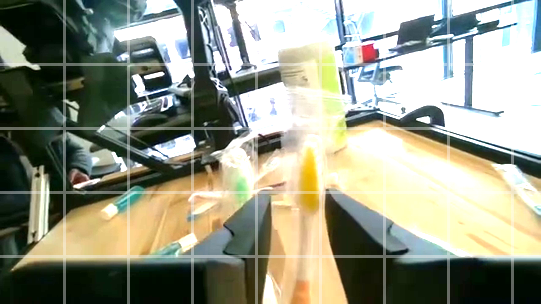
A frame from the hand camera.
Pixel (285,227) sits 0.36 metres from the camera.
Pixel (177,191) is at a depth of 0.55 metres.
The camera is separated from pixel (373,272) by 0.07 metres.
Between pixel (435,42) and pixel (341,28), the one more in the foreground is pixel (435,42).
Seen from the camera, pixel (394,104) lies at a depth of 3.43 metres.
